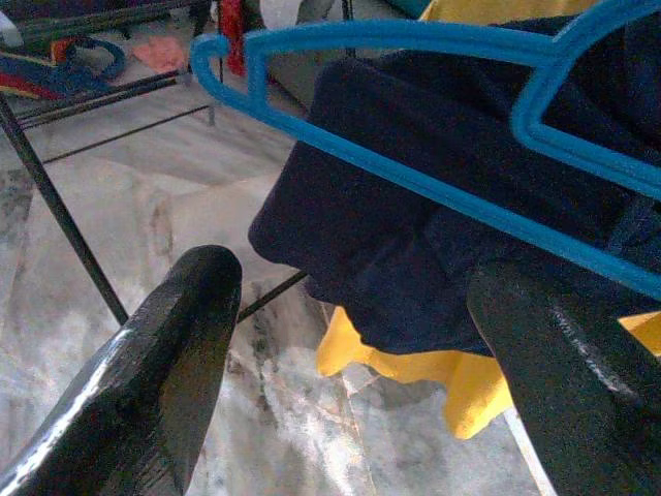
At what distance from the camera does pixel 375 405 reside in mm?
762

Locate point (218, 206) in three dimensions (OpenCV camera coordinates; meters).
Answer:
(-0.271, -0.096, 0.960)

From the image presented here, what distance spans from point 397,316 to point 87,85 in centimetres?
112.9

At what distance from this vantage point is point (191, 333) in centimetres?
6.9

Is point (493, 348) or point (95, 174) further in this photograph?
point (95, 174)

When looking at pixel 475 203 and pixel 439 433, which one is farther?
pixel 439 433

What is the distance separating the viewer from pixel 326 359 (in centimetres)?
62.7

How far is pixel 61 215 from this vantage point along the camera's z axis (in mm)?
512

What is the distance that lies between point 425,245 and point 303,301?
2.042ft

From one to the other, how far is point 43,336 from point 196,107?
0.678 m

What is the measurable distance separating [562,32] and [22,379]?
86.9 centimetres

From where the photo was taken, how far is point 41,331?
2.447 feet

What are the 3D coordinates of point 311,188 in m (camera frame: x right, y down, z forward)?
(-0.016, -0.039, 0.272)

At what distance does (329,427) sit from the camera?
72.5 centimetres

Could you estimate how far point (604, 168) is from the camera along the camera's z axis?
151 millimetres

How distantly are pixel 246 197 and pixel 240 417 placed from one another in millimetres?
493

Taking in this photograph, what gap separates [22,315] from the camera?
29.79 inches

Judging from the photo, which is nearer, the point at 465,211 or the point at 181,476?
the point at 181,476

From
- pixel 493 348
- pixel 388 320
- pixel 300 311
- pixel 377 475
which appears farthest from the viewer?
pixel 300 311

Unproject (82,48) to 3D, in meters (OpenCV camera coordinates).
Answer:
(-0.709, -0.557, 1.156)

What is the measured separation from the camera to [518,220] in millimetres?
173

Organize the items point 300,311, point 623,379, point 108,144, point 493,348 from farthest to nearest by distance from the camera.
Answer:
point 108,144, point 300,311, point 493,348, point 623,379

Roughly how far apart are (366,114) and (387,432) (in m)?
0.651
